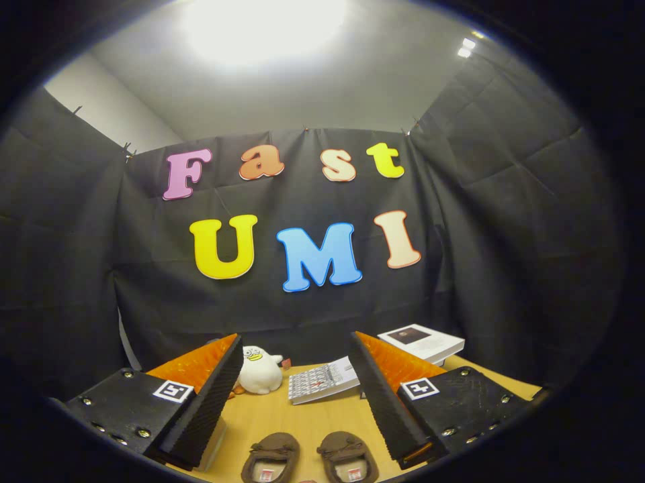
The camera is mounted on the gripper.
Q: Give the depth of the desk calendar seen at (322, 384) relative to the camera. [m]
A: 0.474 m
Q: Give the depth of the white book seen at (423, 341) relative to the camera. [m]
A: 0.519 m
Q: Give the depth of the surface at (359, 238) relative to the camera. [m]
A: 0.999 m
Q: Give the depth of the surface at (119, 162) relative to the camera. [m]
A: 0.768 m
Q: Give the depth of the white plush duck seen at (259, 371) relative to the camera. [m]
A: 0.511 m
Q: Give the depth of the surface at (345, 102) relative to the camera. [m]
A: 1.972 m
